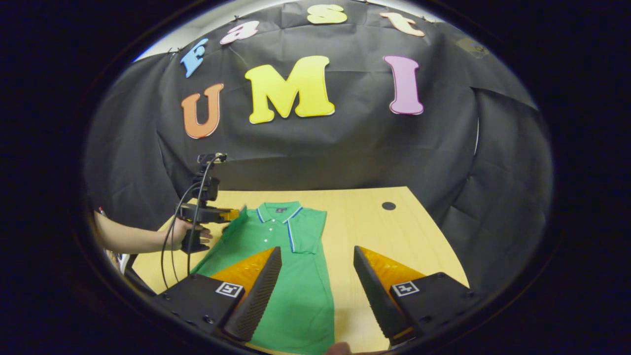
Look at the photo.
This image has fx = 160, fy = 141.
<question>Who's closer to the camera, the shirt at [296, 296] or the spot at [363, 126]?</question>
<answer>The shirt at [296, 296].</answer>
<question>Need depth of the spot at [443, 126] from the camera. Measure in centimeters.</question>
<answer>Approx. 47.9 centimeters.</answer>
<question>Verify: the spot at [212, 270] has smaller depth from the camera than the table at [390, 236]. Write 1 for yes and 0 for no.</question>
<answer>1</answer>
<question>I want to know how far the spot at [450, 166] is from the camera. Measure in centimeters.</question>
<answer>Approx. 55.5 centimeters.</answer>
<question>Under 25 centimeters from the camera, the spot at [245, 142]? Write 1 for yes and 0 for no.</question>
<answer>0</answer>
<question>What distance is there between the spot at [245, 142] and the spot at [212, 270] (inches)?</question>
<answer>Approx. 22.2 inches.</answer>
